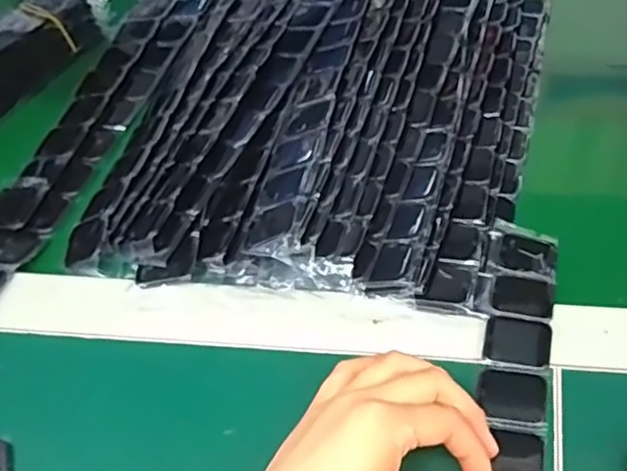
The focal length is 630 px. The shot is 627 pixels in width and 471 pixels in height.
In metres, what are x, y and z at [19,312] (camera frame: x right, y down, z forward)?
(-0.179, 0.049, 0.447)

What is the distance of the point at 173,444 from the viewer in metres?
0.37

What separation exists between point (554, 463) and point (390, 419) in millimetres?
104

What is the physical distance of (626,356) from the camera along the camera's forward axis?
338mm

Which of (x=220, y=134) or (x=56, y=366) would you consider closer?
(x=56, y=366)

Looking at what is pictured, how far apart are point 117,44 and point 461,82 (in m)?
0.32

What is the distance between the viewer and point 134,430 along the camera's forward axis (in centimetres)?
38.1

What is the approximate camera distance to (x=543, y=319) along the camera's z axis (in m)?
0.36

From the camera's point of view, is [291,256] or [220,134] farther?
[220,134]

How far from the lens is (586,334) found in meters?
0.35

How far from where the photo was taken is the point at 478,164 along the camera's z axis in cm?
43.1

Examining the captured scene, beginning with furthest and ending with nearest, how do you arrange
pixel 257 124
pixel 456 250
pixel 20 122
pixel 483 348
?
pixel 20 122 > pixel 257 124 > pixel 456 250 > pixel 483 348

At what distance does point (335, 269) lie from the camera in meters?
0.39

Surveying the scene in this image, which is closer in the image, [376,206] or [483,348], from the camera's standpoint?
[483,348]

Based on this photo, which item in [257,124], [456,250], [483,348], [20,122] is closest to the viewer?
[483,348]

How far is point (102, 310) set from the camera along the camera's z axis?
43.2 centimetres

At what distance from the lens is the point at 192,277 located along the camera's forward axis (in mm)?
430

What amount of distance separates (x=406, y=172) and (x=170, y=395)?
0.20 metres

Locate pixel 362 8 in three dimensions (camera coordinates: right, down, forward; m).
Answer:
(0.044, -0.191, 0.532)

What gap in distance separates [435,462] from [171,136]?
1.008 feet

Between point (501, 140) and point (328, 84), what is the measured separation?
13.6 centimetres

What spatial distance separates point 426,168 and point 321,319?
12.8 centimetres

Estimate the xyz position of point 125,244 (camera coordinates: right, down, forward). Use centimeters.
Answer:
(-11.9, 0.6, 45.3)
